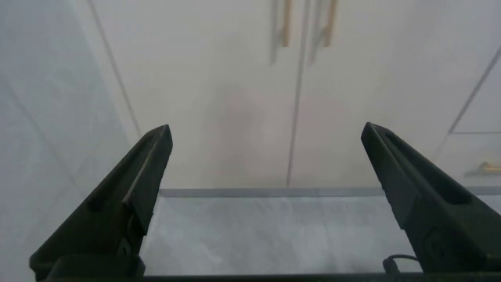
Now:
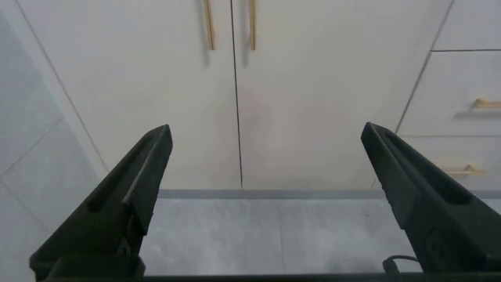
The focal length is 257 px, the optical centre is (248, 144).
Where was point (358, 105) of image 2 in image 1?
[414, 101]
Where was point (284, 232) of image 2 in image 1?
[327, 228]
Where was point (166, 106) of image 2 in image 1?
[225, 103]
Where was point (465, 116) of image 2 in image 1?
out of view
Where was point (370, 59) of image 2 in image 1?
[434, 56]
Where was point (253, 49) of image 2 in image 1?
[325, 46]
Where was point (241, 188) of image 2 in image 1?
[285, 185]
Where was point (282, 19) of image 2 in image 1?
[355, 16]
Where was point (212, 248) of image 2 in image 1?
[259, 246]
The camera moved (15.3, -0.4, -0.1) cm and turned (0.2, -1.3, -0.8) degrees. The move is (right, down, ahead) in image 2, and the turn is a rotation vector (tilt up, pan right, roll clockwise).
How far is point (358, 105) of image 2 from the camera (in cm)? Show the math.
Same point in image 1: (414, 101)
Lens distortion: small
With the camera's turn undone = (414, 101) rotated by (-0.2, 1.3, 0.8) degrees = (423, 104)
Shift in x = 423 - 358 = 65 px
Pixels from centre = 423 - 248 = 175 px
Depth = (focal length * move right - pixels from centre * move ahead) / shift = (257 * 15.3 - 175 * (-0.1)) / 65 = (3932.1 - (-17.5)) / 65 = 3949.6 / 65 = 60.8 cm
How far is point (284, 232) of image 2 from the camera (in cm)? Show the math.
Same point in image 1: (327, 228)
Lens distortion: small
With the camera's turn undone = (327, 228) rotated by (-0.2, 1.3, 0.8) degrees = (332, 231)
Shift in x = 332 - 284 = 48 px
Pixels from centre = 332 - 248 = 84 px
Depth = (focal length * move right - pixels from centre * move ahead) / shift = (257 * 15.3 - 84 * (-0.1)) / 48 = (3932.1 - (-8.4)) / 48 = 3940.5 / 48 = 82.1 cm
